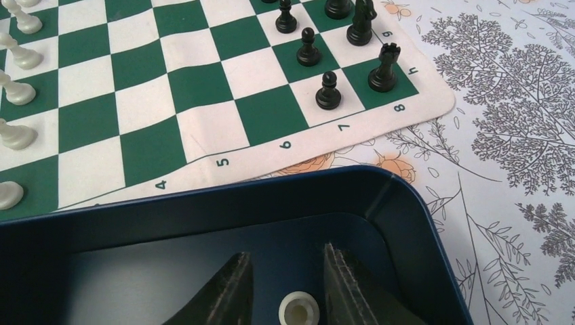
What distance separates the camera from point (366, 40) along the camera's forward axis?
0.202 metres

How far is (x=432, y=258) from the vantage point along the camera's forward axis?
3.57 inches

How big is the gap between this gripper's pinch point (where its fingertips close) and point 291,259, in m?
0.047

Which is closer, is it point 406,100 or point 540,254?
point 540,254

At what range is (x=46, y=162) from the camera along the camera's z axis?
17.1 centimetres

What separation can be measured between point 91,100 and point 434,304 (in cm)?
22.1

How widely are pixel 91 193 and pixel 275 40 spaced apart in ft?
0.502

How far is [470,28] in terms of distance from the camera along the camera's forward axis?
0.209 metres

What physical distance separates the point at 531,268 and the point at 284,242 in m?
0.118

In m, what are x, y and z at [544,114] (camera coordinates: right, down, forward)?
(0.155, -0.031, 0.174)

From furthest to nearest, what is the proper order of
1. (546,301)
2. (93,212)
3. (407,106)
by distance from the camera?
(407,106), (546,301), (93,212)

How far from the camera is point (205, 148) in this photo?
6.68 inches

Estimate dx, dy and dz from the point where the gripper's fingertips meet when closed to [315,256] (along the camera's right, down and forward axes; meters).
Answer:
(0.011, 0.010, 0.046)

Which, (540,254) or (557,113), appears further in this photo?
(557,113)

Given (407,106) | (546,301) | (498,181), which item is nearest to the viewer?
(546,301)

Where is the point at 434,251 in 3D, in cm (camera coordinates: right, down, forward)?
(4.4, 2.6, 8.8)

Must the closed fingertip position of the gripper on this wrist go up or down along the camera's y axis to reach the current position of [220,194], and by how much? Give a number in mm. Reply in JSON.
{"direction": "up", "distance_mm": 24}

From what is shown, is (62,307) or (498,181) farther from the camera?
(498,181)

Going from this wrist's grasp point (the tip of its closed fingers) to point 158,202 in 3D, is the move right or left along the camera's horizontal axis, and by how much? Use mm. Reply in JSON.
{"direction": "left", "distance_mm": 46}

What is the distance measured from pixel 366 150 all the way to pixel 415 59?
81 millimetres

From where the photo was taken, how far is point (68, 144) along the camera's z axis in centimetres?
17.6

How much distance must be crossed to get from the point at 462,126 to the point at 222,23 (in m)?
0.182

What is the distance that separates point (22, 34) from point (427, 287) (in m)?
0.317

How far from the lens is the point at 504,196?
0.501 feet

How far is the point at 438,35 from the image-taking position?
20.7 cm

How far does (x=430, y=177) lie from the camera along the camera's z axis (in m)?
0.159

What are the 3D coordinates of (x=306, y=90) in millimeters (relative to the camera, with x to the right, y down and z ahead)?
(12, -48, 187)
